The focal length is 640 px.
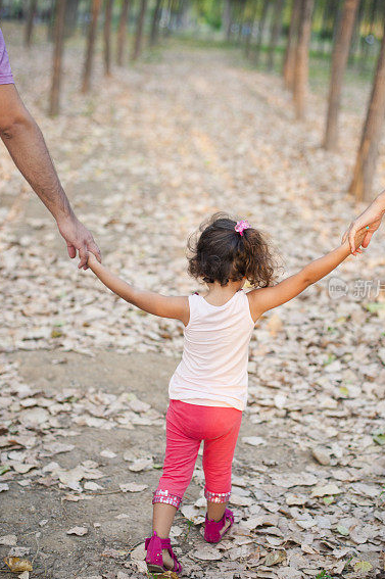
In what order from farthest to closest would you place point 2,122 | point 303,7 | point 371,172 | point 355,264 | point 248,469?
point 303,7 > point 371,172 > point 355,264 > point 248,469 > point 2,122

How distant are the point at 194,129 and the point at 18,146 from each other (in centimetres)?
1317

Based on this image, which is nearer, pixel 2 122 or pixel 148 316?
pixel 2 122

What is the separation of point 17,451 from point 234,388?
68.9 inches

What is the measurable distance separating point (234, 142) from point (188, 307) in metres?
11.9

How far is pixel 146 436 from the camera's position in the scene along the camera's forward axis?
173 inches

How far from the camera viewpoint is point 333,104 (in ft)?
42.7

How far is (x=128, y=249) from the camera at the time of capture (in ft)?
25.8

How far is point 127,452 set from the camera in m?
4.16

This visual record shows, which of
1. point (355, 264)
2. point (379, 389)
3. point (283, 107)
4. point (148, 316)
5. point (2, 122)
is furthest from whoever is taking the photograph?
point (283, 107)

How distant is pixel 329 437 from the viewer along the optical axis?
14.7 ft

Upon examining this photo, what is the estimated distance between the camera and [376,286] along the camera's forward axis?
6.86m

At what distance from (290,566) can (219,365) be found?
3.58 ft

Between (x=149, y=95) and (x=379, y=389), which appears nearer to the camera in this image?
(x=379, y=389)

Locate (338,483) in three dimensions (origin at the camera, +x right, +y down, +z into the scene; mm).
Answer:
(900, 1196, 3932)

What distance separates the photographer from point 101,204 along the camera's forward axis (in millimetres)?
9557

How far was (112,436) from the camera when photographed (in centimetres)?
435

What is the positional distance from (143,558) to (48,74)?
22116mm

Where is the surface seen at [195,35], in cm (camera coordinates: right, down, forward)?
(32, -2542, 6423)

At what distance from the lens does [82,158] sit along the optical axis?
40.1ft

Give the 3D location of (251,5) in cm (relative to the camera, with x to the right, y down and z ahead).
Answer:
(433, -2071, 4669)

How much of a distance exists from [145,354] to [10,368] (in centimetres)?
109

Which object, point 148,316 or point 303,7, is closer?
point 148,316
